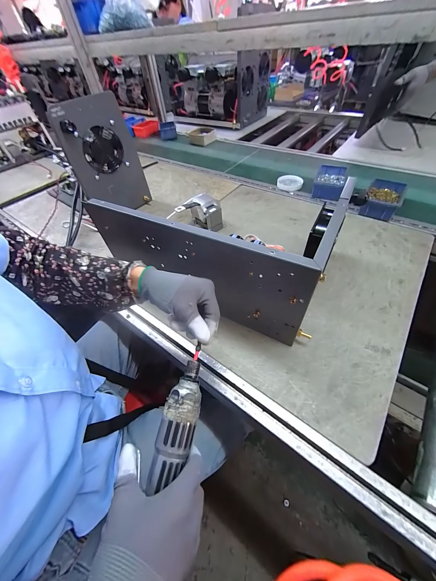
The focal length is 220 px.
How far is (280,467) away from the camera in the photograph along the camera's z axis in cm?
87.7

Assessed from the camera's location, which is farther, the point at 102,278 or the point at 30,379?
the point at 102,278

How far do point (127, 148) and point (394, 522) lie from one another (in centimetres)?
94.4

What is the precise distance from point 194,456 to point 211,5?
2.08 meters

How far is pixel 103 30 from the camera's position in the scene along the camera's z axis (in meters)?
0.87

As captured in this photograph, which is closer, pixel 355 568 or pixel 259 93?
pixel 355 568

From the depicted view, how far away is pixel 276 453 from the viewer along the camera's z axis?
35.26 inches

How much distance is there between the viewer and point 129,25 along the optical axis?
833 millimetres

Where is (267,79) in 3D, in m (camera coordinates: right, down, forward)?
(0.281, -1.205, 1.264)

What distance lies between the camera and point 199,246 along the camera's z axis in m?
0.35

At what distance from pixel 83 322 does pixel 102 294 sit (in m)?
0.31

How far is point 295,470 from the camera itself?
2.827 feet

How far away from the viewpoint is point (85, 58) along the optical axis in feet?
3.10

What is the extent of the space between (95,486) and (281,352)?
352 millimetres

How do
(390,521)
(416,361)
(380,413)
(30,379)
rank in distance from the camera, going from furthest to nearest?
(416,361)
(380,413)
(390,521)
(30,379)

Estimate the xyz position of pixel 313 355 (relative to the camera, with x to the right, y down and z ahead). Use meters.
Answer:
(0.173, 0.118, 0.401)

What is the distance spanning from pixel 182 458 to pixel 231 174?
3.105ft

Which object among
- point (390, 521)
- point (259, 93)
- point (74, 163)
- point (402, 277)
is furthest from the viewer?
point (259, 93)

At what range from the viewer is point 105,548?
18.4cm

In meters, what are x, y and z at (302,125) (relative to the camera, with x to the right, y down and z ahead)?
(0.538, -1.057, 1.416)

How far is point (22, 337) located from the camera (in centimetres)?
23.7

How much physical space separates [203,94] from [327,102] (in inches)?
40.41

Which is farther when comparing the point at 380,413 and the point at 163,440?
the point at 380,413
